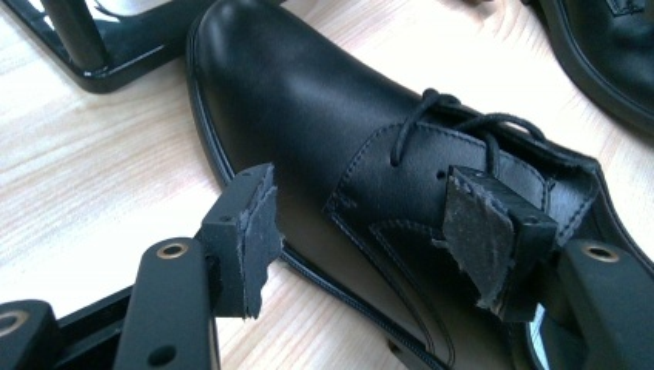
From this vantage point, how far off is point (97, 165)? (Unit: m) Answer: approx. 0.169 m
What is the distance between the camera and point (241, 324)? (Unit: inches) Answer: approx. 6.3 in
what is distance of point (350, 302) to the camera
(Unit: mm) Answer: approx. 159 mm
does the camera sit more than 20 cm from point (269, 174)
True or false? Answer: false
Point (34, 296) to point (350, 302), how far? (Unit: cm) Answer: approx. 13.7 cm
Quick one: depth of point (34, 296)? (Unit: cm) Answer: approx. 14.2 cm
